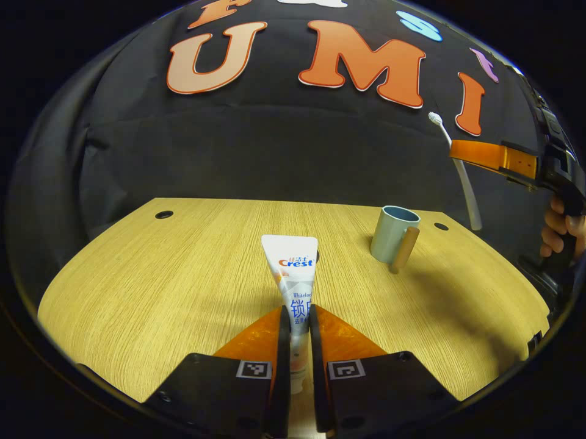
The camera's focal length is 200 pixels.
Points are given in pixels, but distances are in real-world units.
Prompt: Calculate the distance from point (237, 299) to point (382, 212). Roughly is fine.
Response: Estimated: 30 cm.

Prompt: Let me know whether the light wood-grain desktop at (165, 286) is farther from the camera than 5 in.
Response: Yes.

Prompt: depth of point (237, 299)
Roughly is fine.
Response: Roughly 25 cm.

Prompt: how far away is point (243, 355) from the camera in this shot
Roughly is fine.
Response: Close to 7 cm.

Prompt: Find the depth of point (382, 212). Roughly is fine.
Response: Roughly 34 cm from the viewpoint.

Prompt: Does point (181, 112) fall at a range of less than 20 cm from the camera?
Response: No.

